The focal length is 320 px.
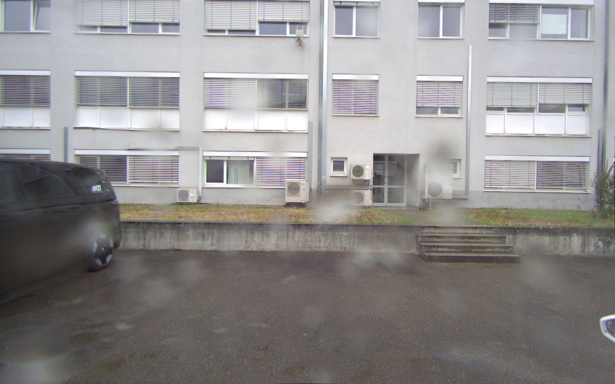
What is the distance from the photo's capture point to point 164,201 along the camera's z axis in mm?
12248

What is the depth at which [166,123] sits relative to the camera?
42.6 feet

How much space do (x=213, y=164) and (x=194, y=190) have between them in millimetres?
3694

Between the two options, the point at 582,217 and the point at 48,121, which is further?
the point at 48,121

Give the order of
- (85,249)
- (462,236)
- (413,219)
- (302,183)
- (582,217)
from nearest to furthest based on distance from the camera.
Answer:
(85,249), (462,236), (413,219), (582,217), (302,183)

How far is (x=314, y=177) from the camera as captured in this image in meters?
12.9

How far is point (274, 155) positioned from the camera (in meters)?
12.9

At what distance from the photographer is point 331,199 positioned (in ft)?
41.1

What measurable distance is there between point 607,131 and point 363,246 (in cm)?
1272

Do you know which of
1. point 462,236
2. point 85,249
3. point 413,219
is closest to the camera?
point 85,249

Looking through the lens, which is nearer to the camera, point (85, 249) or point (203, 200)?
point (85, 249)

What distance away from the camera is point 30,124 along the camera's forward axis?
13.0 m

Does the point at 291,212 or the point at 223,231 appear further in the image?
the point at 291,212

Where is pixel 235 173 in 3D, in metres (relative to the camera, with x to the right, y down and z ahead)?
(-3.16, -0.85, 13.34)

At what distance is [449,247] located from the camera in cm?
695

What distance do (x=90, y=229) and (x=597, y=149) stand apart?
57.5ft

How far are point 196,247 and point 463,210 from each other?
825cm

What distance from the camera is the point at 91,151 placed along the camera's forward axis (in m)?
12.9

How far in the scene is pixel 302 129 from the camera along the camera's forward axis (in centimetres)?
1299

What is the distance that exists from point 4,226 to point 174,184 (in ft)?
29.5

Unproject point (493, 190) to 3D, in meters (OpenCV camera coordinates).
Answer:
(7.55, -0.16, 12.96)

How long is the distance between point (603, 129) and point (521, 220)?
28.8 ft

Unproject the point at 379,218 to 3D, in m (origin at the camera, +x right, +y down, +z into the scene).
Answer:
(1.78, 0.59, 8.09)
